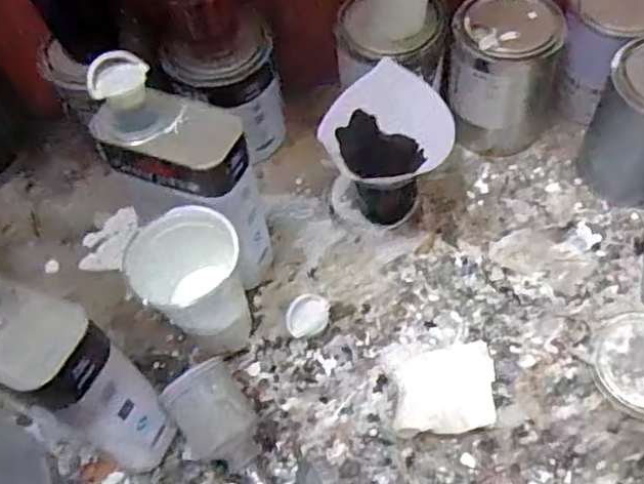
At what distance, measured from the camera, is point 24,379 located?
1.240 ft

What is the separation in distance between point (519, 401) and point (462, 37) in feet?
1.092

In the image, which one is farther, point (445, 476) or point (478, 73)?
point (478, 73)

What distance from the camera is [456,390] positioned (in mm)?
500

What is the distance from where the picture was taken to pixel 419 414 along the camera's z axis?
0.486 meters

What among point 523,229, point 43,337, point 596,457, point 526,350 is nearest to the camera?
point 43,337

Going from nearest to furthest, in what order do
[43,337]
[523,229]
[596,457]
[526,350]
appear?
1. [43,337]
2. [596,457]
3. [526,350]
4. [523,229]

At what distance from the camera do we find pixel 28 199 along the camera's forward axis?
66.8 centimetres

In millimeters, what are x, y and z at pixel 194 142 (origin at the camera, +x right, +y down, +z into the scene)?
(-94, -74, 470)

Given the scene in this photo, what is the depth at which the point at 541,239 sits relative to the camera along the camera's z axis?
603 mm

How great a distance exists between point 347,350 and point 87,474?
0.792ft

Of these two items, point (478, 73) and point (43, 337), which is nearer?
point (43, 337)

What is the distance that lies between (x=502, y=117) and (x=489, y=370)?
10.06 inches

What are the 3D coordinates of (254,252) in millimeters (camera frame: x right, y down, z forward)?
(-61, 10, 571)

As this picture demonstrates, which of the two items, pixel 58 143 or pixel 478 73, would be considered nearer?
pixel 478 73

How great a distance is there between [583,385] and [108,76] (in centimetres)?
45.0

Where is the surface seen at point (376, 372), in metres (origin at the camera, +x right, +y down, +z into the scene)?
(0.048, 0.114, 0.544)

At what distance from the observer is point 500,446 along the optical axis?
1.649 feet

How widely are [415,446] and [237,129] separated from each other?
29.0 centimetres

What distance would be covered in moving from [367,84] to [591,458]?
369 mm

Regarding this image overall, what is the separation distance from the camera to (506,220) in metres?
0.620

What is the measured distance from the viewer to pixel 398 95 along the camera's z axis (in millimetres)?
566

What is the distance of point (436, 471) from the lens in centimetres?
50.0
